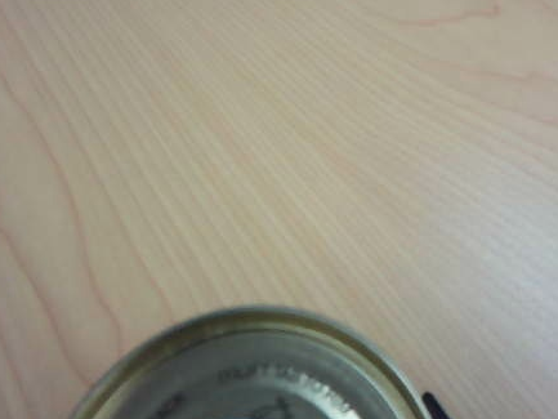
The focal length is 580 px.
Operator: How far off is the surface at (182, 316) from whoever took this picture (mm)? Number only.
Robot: 190
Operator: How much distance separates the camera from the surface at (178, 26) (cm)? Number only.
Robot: 29
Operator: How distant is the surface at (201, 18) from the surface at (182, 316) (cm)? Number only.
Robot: 16
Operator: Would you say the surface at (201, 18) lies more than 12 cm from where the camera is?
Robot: Yes
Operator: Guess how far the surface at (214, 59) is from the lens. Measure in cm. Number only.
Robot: 27
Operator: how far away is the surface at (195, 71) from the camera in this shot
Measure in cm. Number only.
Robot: 27
